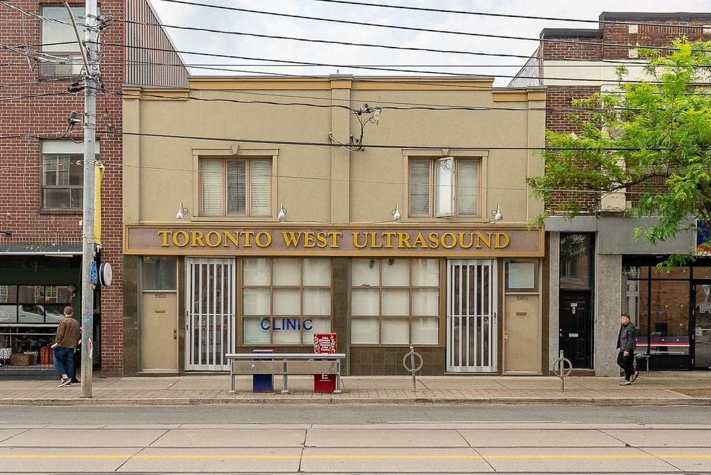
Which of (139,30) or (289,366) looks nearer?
(289,366)

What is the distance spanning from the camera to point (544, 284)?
19.5 metres

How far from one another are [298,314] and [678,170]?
9.59m

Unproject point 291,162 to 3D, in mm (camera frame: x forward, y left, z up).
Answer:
(19521, 1634, 1931)

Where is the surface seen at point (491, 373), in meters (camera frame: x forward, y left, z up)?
(19.69, -3.45, -3.48)

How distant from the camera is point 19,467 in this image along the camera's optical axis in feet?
32.2

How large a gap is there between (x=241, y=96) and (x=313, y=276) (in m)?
5.00

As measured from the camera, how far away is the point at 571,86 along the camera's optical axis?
19517mm

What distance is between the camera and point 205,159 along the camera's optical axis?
19636 millimetres

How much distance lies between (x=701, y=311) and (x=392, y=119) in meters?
9.64

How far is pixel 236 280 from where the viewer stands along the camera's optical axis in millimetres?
19559

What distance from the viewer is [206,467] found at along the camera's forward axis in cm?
980

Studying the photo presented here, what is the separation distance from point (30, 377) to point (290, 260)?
283 inches

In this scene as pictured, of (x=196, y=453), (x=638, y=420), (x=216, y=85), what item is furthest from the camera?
(x=216, y=85)

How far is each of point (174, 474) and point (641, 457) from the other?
621 cm

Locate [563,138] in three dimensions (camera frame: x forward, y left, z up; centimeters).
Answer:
(1766, -480, 229)

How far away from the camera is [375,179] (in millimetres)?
19604

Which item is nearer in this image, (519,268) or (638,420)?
(638,420)

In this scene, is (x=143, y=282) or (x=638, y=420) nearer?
(x=638, y=420)

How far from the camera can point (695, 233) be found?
19.4 meters

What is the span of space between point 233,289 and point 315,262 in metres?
2.20

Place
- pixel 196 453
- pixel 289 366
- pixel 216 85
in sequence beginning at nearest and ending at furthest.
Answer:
pixel 196 453, pixel 289 366, pixel 216 85

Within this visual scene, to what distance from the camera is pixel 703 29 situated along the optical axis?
19735mm
